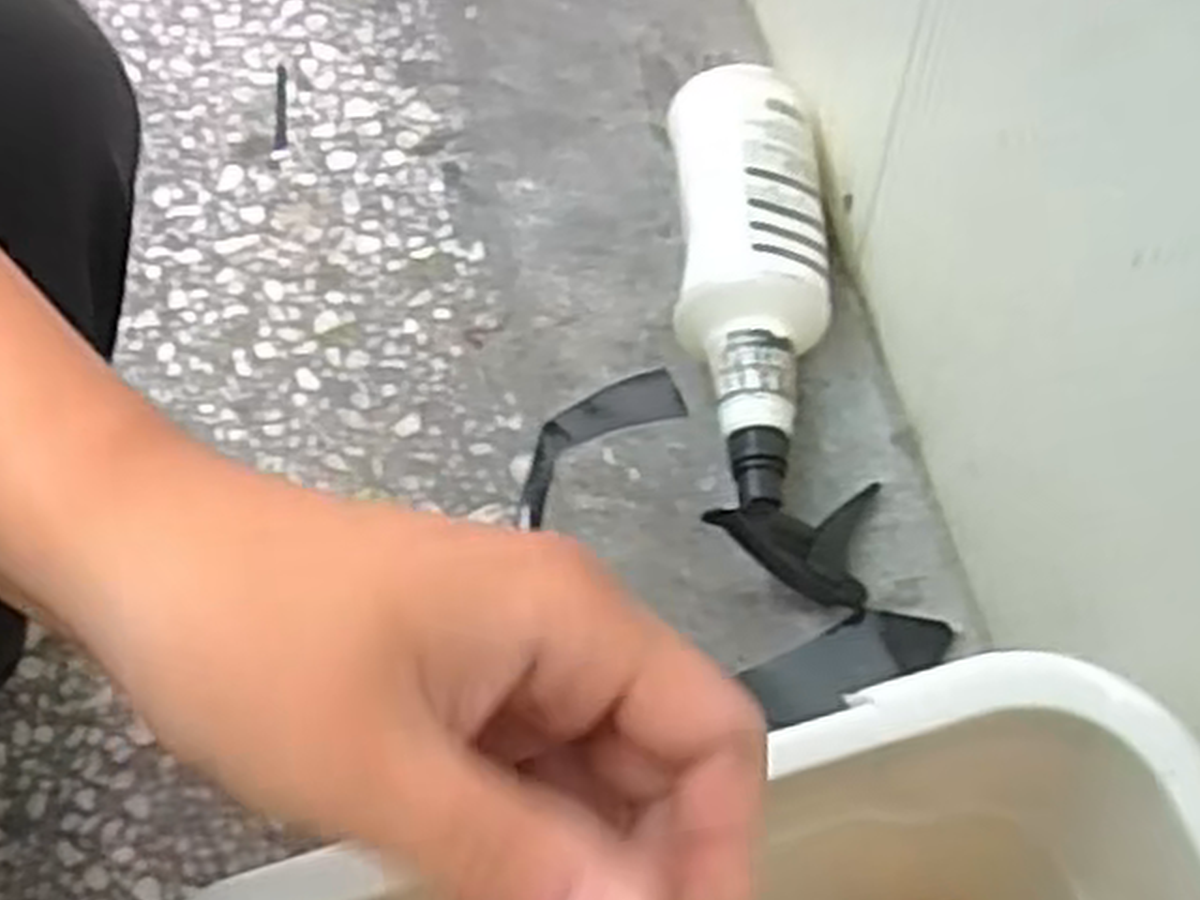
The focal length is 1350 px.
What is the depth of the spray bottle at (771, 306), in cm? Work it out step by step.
Endpoints: (727, 63), (819, 610)
Physical size ≈ 30.2 cm
Apparent size = sqrt((819 - 727)^2 + (610 - 63)^2) = 555 px
Depth = focal length * physical size / apparent size = 1350 * 30.2 / 555 = 73.5 cm
